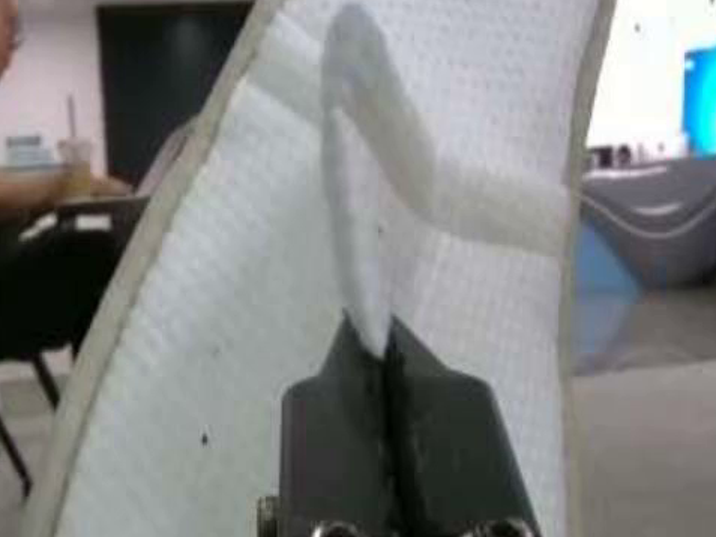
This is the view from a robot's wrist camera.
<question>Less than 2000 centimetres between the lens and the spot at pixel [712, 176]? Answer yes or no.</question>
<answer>yes</answer>
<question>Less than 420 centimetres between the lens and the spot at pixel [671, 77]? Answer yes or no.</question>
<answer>no</answer>
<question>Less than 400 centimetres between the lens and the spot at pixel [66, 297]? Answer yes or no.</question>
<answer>yes</answer>
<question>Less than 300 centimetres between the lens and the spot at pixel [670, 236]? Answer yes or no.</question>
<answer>no</answer>
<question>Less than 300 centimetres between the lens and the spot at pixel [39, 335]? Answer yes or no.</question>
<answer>yes</answer>
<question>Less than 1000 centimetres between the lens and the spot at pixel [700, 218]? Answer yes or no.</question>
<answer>yes</answer>
